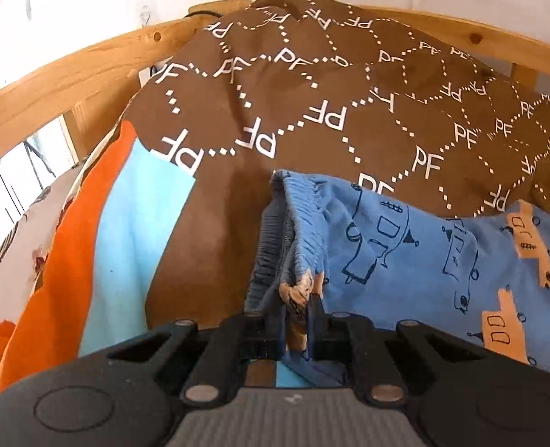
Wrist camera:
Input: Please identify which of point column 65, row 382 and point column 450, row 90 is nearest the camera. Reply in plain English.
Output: Point column 65, row 382 is the nearer one.
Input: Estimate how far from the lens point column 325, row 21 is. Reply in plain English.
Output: 0.310 metres.
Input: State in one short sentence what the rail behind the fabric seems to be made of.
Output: The rail seems to be made of light, knotty wood.
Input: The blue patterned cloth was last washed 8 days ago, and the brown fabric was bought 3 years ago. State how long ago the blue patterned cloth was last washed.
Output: 8 days ago
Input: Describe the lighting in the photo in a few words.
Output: Bright and fairly even
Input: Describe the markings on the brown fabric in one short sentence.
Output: It has white letter-like shapes and dotted lines scattered across it.
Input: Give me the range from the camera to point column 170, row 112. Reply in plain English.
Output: Around 0.190 metres.
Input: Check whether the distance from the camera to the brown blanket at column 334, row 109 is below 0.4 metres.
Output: Yes.
